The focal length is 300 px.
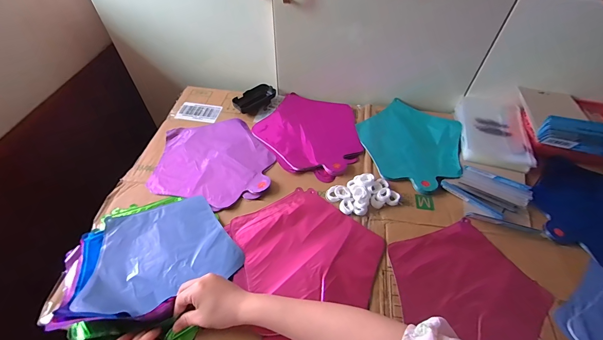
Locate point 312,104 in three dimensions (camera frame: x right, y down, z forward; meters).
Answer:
(0.028, -0.165, 0.744)

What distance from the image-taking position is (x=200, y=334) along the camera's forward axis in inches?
16.79

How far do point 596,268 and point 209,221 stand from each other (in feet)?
2.26

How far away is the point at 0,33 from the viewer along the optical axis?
0.69 metres

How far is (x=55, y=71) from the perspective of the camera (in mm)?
833

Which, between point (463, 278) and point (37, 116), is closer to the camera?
point (463, 278)

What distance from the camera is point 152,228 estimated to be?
515mm

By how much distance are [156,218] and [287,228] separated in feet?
0.77

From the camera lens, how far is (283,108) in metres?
0.73

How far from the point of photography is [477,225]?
0.55 meters

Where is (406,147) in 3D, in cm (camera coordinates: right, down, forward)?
(23.4, -5.1, 65.7)

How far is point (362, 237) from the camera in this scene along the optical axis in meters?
0.52

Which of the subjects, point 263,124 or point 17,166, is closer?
point 263,124

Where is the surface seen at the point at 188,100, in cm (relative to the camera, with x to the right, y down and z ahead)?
(-29.3, -17.9, 76.3)

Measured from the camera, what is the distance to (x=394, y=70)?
3.296 feet

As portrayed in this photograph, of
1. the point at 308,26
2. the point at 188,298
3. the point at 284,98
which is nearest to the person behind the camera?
the point at 188,298

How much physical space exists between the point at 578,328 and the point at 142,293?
671mm

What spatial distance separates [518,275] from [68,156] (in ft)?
3.80

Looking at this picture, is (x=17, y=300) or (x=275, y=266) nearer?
(x=275, y=266)

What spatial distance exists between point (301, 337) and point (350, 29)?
82.0cm

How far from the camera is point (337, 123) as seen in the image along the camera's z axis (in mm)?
707

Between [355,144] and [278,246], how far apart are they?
0.29 metres

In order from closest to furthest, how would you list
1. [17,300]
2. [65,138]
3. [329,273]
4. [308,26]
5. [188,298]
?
[188,298], [329,273], [308,26], [65,138], [17,300]
